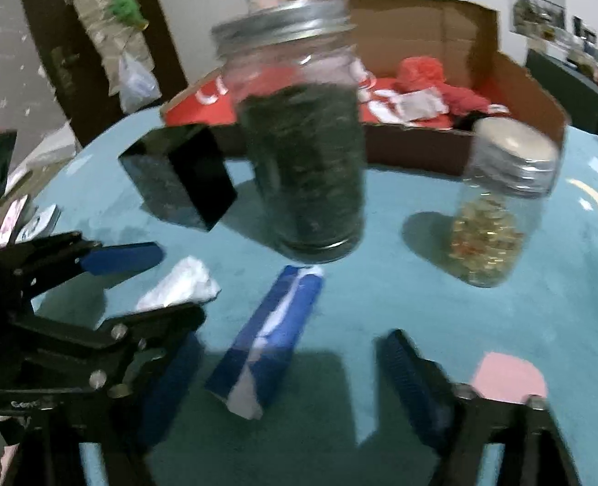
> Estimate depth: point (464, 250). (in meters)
0.126 meters
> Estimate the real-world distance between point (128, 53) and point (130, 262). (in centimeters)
145.6 centimeters
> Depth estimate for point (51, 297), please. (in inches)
7.1 inches
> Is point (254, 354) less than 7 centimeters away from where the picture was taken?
no
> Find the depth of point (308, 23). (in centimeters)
7.2 centimeters
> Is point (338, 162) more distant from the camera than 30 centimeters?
no
